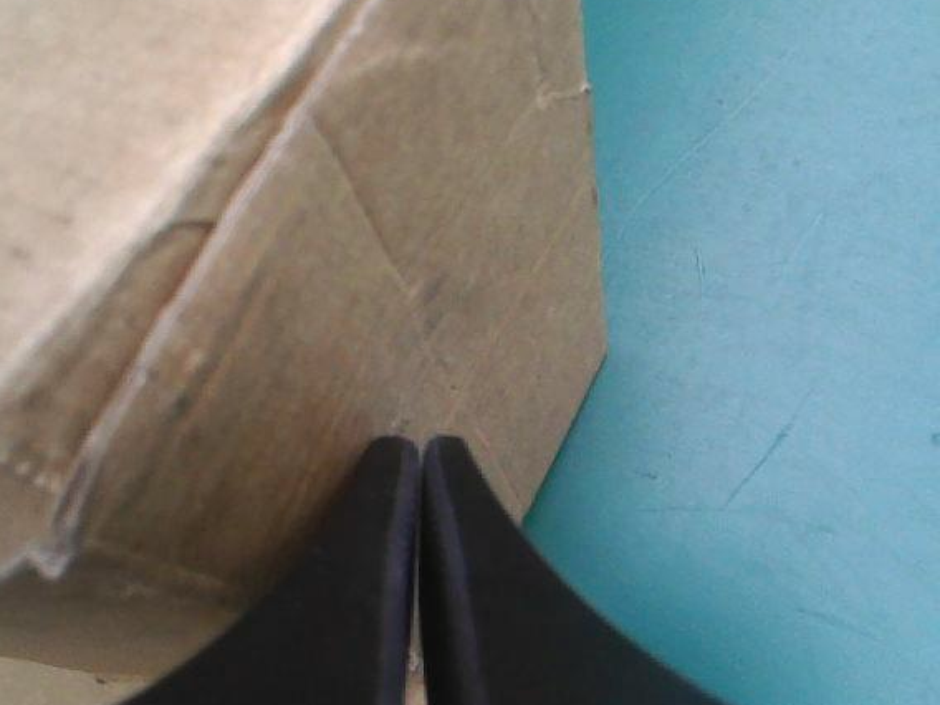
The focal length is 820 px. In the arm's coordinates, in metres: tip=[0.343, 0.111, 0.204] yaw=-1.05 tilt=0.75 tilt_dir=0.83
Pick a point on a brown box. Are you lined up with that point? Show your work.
Brown box: pixel (239, 199)
Where the gripper would land, going straight down: (529, 538)
Error right in the image ≈ -0.002 m
Error up in the image ≈ 0.022 m
Image right, in the arm's axes = (cos(yaw), sin(yaw)) = (cos(-1.05), sin(-1.05)) = (0.498, -0.867)
Image up, in the arm's axes = (-sin(yaw), cos(yaw)) = (0.867, 0.498)
Move = error right × image right + error up × image up = -0.002 × (0.498, -0.867) + 0.022 × (0.867, 0.498) = (0.018, 0.013) m
New position = tip + move = (0.343, 0.111) + (0.018, 0.013) = (0.361, 0.124) m
Length of the move = √(0.018² + 0.013²) = 0.022 m
Lined up (within 0.02 m)? 0.022 ≥ 0.02, so no
